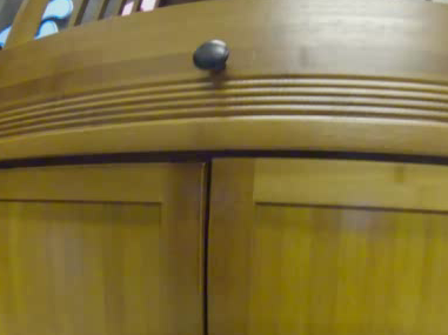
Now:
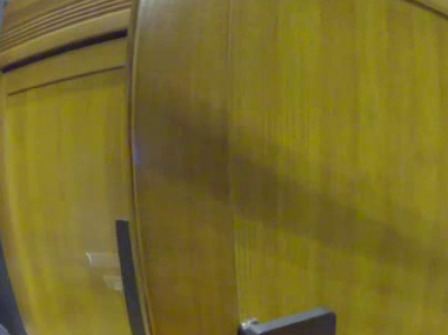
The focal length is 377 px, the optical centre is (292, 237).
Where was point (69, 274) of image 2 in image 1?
out of view
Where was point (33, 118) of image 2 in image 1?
[18, 237]
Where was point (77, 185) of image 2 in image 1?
[72, 326]
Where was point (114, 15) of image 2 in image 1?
[114, 130]
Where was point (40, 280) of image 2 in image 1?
out of view
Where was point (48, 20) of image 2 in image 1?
[36, 115]
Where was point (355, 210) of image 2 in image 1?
out of view
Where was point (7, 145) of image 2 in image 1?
out of view
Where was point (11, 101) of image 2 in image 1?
out of view
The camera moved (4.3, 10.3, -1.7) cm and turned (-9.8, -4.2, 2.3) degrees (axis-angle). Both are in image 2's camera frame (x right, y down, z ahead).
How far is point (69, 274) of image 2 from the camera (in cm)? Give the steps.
Match in image 1: out of view, so can't triangulate
Depth by eye ≈ 35.9 cm
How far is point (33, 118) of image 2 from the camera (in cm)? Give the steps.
Match in image 1: (18, 237)
Lens distortion: too large to triangulate
Depth by eye ≈ 31.0 cm
